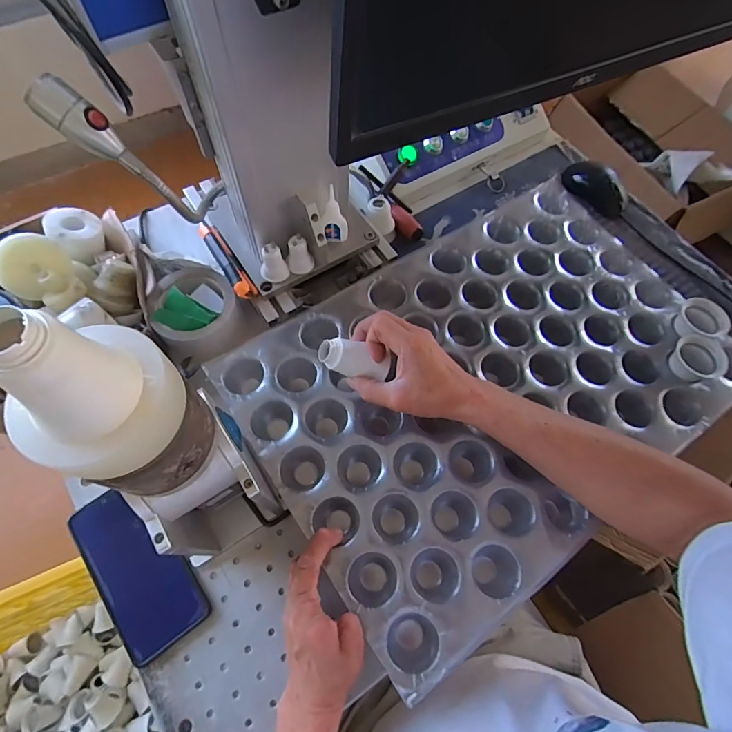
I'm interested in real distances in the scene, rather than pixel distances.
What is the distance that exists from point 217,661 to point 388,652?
164 mm

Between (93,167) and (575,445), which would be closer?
(575,445)

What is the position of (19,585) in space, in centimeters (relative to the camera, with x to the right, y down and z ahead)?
(-64.0, 40.7, 78.7)

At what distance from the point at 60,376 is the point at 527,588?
401 mm

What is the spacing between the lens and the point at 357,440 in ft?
1.441

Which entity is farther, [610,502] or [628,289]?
[628,289]

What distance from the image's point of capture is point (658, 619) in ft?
1.803

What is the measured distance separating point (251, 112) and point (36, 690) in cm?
128.7

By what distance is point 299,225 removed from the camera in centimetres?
50.6

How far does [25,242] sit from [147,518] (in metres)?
0.354

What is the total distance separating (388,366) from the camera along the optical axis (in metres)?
0.435

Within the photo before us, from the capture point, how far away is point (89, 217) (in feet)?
1.724

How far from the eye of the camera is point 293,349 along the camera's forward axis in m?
0.482

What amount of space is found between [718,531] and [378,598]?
0.286 metres

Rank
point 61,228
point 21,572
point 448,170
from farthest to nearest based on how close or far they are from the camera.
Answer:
point 21,572
point 448,170
point 61,228

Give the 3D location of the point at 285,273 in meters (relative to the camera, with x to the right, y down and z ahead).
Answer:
(-0.097, -0.111, 0.513)

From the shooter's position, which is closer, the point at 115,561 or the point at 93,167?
the point at 115,561

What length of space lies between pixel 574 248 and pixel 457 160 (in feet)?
0.752

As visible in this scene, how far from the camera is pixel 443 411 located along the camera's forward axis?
0.408m

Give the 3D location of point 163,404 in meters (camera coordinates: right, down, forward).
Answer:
(-0.107, 0.020, 0.225)

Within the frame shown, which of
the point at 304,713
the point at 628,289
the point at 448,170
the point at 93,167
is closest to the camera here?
the point at 304,713

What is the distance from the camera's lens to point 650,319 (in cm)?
54.3

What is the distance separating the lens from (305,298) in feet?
1.784
